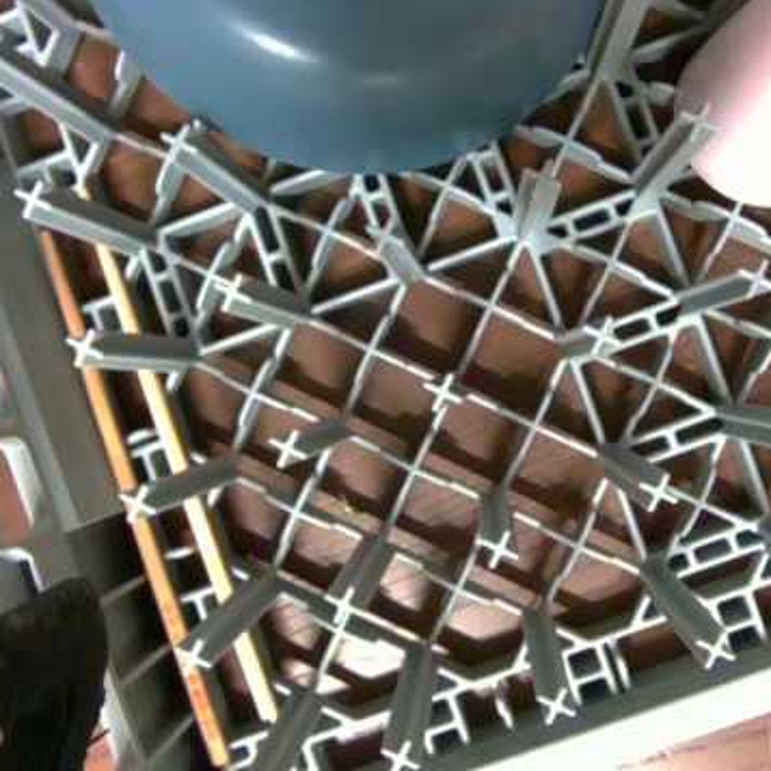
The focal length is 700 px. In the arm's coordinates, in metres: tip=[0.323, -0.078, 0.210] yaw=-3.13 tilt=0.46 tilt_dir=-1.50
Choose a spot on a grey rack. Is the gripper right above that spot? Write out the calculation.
Grey rack: at (510, 426)
Going straight down, the gripper lands at: (477, 472)
Offset right in the picture ~ 0.014 m
Offset up in the picture ~ 0.021 m
Picture right, in the arm's axes = (cos(yaw), sin(yaw)) = (cos(-3.13), sin(-3.13)) = (-1.000, -0.012)
Picture up, in the arm's axes = (-sin(yaw), cos(yaw)) = (0.012, -1.000)
Move = offset right * picture right + offset up * picture up = 0.014 * (-1.000, -0.012) + 0.021 * (0.012, -1.000) = (-0.014, -0.021) m
Goal = tip + move = (0.323, -0.078) + (-0.014, -0.021) = (0.309, -0.099) m
Distance to move = sqrt((-0.014)**2 + (-0.021)**2) = 0.025 m
Lined up (within 0.02 m)? 0.025 >= 0.02, so no
